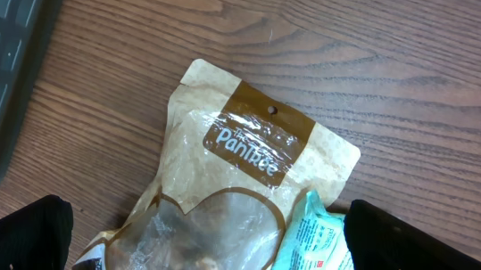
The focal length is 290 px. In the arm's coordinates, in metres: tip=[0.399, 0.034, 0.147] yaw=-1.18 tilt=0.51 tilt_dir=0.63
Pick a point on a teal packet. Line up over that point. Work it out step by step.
Teal packet: at (314, 249)
Where the gripper would land: (225, 161)
Offset right in the image ≈ 0.064 m
Offset up in the image ≈ -0.060 m
Image right, in the arm's axes = (cos(yaw), sin(yaw)) = (cos(-1.18), sin(-1.18)) = (0.381, -0.925)
Image up, in the arm's axes = (-sin(yaw), cos(yaw)) = (0.925, 0.381)
Move = offset right × image right + offset up × image up = 0.064 × (0.381, -0.925) + (-0.060) × (0.925, 0.381) = (-0.031, -0.082) m
New position = tip + move = (0.399, 0.034) + (-0.031, -0.082) = (0.368, -0.048) m
Length of the move = √((-0.031)² + (-0.082)²) = 0.088 m
Lined up before moving (within 0.02 m)? 0.088 ≥ 0.02, so no
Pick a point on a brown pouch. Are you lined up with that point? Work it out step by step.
Brown pouch: at (251, 154)
Where the gripper would land: (225, 161)
Offset right in the image ≈ 0.019 m
Offset up in the image ≈ 0.005 m
Image right, in the arm's axes = (cos(yaw), sin(yaw)) = (cos(-1.18), sin(-1.18)) = (0.381, -0.925)
Image up, in the arm's axes = (-sin(yaw), cos(yaw)) = (0.925, 0.381)
Move = offset right × image right + offset up × image up = 0.019 × (0.381, -0.925) + 0.005 × (0.925, 0.381) = (0.012, -0.016) m
New position = tip + move = (0.399, 0.034) + (0.012, -0.016) = (0.411, 0.018) m
Length of the move = √(0.012² + (-0.016)²) = 0.02000 m
Lined up (within 0.02 m)? 0.02000 ≥ 0.02, so no
